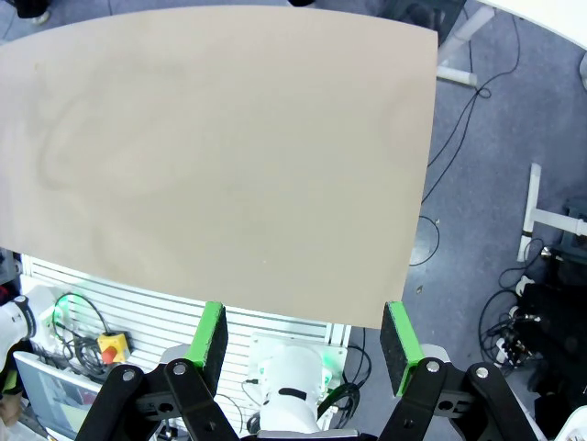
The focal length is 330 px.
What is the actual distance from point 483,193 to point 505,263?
15.14 inches

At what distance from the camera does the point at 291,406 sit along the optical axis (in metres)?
0.578

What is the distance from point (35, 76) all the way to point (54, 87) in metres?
0.100

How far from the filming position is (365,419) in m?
1.658

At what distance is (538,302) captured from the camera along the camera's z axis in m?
1.226

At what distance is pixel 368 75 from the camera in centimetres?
55.5

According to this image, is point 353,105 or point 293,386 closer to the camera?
point 353,105

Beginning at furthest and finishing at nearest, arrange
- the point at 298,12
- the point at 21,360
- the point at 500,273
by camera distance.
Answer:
the point at 500,273, the point at 21,360, the point at 298,12

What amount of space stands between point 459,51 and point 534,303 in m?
1.251

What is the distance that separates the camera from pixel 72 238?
2.146ft

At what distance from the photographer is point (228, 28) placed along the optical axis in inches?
21.91

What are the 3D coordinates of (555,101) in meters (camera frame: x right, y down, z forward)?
(1.379, -0.669, 1.279)

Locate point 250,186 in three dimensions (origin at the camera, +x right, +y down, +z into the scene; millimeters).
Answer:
(-80, -77, 604)

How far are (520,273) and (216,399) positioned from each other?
60.83 inches

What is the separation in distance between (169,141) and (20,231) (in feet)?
1.707

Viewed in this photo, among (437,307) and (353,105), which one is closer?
(353,105)

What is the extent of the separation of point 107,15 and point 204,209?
1.657 metres

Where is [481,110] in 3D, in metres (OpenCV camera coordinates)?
(0.893, -0.560, 1.349)

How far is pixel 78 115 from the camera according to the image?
606mm

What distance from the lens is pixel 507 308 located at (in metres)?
1.488

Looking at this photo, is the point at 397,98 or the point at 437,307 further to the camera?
the point at 437,307

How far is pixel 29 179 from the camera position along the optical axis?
0.643m

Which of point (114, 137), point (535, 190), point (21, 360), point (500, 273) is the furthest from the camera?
point (500, 273)
